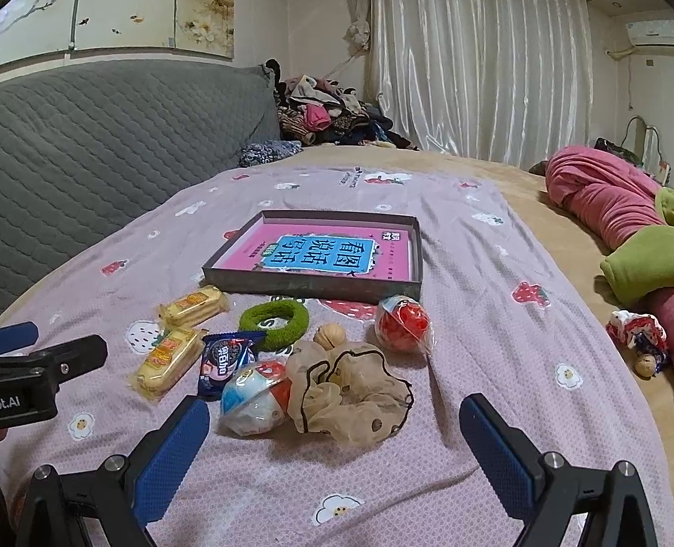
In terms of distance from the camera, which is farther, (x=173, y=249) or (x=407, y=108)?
(x=407, y=108)

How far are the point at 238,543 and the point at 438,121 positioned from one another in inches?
108.34

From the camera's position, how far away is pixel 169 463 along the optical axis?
67 mm

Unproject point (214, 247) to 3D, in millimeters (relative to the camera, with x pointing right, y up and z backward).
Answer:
(-224, 52, -521)

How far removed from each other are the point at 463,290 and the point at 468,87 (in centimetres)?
255.9

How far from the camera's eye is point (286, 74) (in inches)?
88.51

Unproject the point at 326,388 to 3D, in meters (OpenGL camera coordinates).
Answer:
(-0.007, -0.077, -0.191)

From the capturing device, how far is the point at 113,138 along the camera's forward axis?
65.3cm

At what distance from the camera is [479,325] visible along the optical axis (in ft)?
1.02

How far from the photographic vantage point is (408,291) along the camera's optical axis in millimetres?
358

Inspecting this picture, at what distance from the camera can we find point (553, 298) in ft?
1.16

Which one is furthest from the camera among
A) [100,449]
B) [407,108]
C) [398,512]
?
[407,108]

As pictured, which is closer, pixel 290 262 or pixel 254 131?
pixel 290 262

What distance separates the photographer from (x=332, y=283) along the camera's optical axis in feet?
1.22

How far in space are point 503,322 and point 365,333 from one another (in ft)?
0.54

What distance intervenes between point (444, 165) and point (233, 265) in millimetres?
1093

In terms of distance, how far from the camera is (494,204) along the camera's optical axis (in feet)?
2.32
